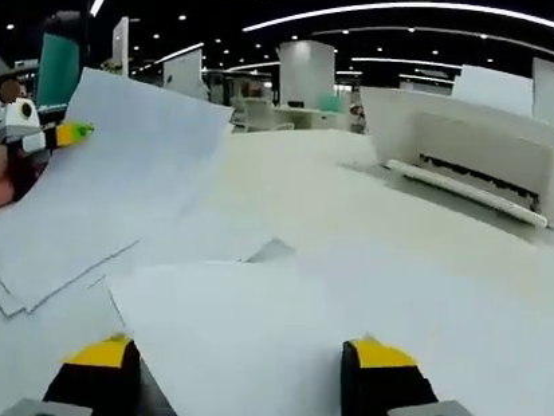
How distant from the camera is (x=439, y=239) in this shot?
0.246m

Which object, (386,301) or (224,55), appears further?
(224,55)

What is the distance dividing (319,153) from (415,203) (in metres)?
0.317

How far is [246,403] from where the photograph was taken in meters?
0.092

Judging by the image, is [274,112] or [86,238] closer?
[86,238]

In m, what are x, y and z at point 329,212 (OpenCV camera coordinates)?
(0.055, 0.005, 0.294)

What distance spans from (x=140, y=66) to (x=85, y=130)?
551.6 cm

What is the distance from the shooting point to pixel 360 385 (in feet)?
0.251

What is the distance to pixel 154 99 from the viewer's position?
11.64 inches

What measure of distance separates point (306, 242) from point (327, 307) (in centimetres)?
8.2

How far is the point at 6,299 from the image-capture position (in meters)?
0.113

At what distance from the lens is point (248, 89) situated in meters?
5.062

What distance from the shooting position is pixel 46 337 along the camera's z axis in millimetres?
100

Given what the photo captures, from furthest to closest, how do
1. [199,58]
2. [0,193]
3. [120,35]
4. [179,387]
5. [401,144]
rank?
[120,35]
[199,58]
[401,144]
[0,193]
[179,387]

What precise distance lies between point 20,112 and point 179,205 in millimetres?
288

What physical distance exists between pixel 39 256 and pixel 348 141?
0.861 metres

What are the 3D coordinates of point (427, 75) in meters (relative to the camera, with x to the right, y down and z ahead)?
(3.711, -3.152, 5.588)

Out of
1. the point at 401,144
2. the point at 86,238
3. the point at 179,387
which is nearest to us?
the point at 179,387

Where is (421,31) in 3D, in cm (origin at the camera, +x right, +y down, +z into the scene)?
(300.5, -347.4, 427.8)

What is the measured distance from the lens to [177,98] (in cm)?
29.9

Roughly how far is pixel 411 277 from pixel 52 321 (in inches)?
9.26

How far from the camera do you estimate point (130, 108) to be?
29.2 centimetres

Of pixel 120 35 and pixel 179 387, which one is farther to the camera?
pixel 120 35
